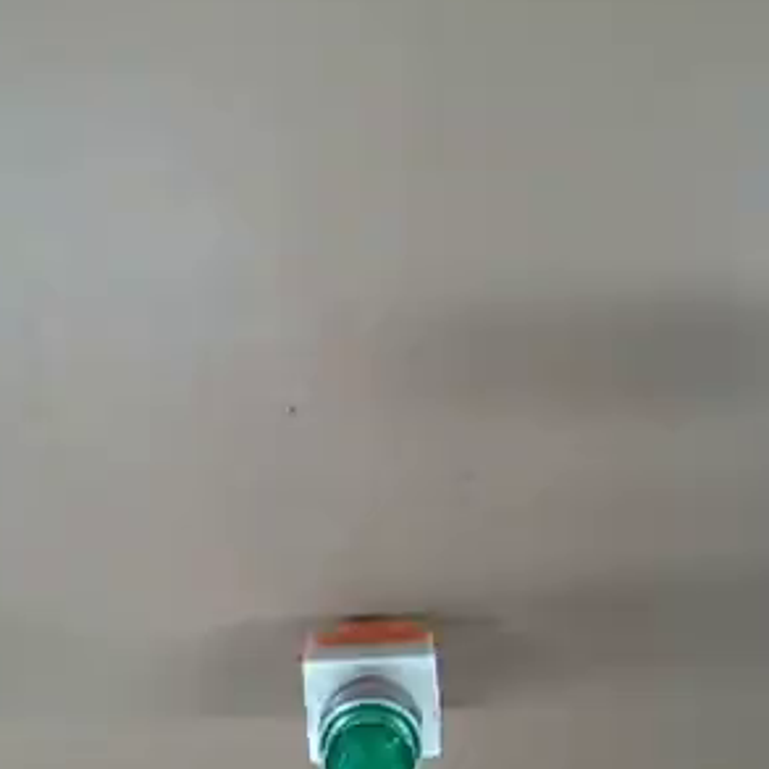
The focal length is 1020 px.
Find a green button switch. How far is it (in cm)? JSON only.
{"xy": [368, 736], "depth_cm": 25.7}
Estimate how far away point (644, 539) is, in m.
0.324
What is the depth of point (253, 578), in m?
0.324
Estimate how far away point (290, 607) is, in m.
0.326
